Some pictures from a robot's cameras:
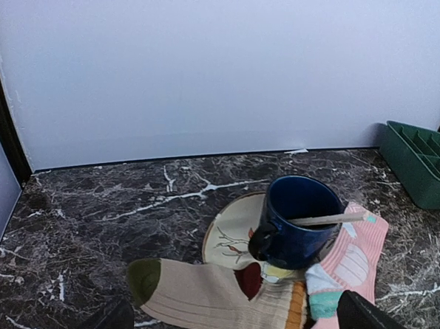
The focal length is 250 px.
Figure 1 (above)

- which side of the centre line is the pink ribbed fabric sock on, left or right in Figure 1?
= right
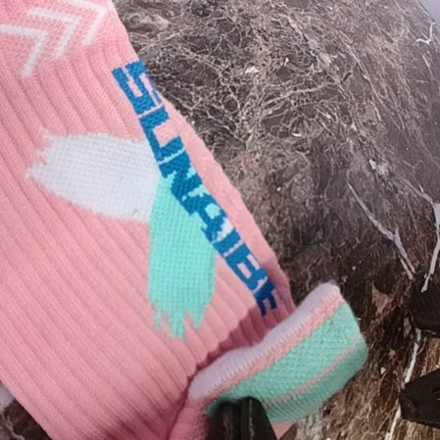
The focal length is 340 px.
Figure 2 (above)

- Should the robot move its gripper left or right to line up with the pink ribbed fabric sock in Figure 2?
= left
